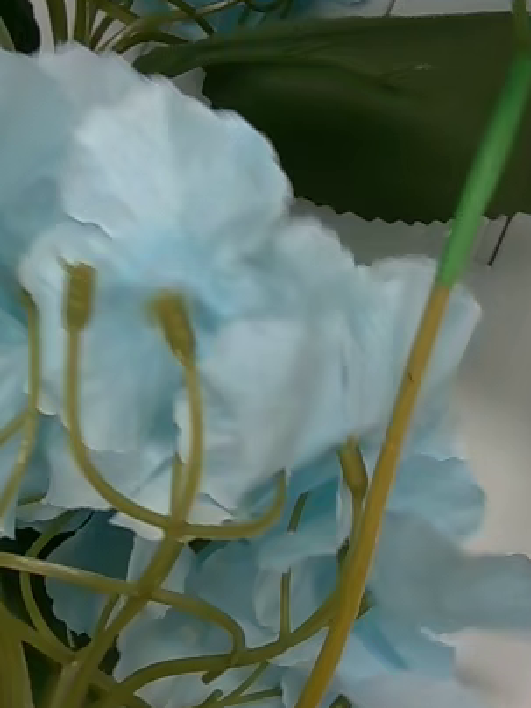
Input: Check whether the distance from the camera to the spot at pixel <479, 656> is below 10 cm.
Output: No.
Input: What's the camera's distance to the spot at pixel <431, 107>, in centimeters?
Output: Looks like 17.8 cm.
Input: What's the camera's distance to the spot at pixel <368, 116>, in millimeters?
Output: I'd say 182 mm.
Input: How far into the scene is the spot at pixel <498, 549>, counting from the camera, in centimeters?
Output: The spot at pixel <498, 549> sits about 16.7 cm away.
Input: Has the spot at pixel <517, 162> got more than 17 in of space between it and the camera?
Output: No.
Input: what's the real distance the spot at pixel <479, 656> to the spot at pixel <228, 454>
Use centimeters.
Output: About 10.8 cm apart.
